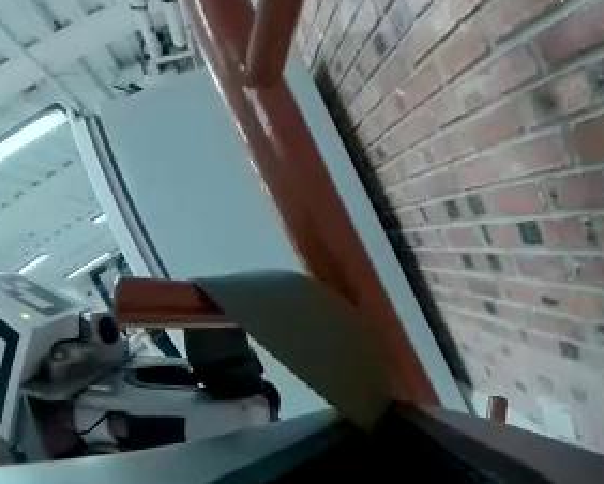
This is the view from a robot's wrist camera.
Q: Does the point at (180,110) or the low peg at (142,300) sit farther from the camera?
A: point at (180,110)
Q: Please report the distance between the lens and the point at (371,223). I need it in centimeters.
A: 79
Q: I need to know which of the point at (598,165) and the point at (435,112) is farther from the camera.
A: point at (435,112)
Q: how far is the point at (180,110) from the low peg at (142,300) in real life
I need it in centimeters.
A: 68
